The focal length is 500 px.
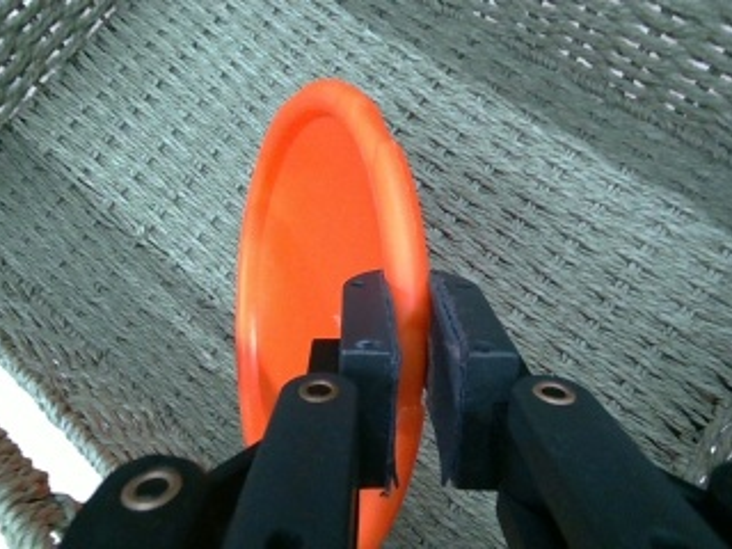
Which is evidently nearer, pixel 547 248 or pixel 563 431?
pixel 563 431

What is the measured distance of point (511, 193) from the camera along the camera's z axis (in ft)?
0.774

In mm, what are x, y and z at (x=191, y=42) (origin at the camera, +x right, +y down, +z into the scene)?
(-100, -132, 280)

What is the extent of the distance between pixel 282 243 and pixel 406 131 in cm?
9.0

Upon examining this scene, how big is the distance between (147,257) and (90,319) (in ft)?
0.137

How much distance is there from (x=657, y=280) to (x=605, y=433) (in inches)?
7.28

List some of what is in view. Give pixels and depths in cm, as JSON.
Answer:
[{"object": "round orange plastic plate", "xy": [314, 229], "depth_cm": 19.2}]

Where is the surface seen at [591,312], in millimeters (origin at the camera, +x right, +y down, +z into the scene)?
(98, 16, 218)

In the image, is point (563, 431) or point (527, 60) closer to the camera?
point (563, 431)

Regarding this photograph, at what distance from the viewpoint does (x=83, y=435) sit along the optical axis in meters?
0.160

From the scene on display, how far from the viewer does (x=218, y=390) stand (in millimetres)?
230

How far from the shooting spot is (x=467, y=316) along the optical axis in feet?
0.281

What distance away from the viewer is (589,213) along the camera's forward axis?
0.228 meters

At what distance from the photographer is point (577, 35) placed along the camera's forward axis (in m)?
0.222

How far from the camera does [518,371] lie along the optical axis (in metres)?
0.075

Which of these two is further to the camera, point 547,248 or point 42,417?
point 547,248

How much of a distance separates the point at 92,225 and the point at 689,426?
0.294 meters

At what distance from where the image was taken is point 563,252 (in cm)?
22.5
